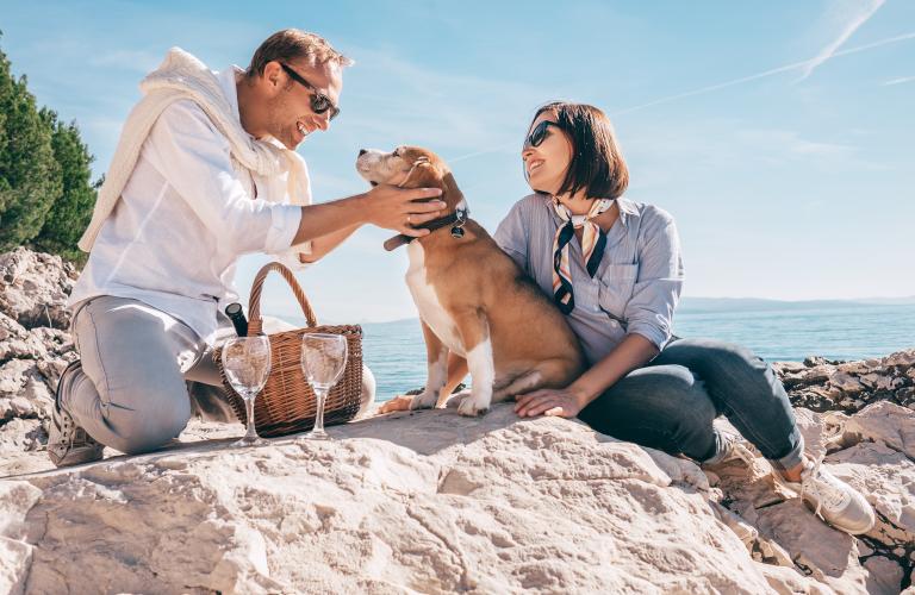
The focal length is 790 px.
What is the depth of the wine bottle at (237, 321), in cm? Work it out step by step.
Edge pixels: (231, 302), (243, 336)
Physical size ~ 17.5 cm
Apparent size = sqrt((243 - 231)**2 + (336 - 302)**2) = 36 px
Depth = focal length * physical size / apparent size = 790 * 17.5 / 36 = 384.0 cm
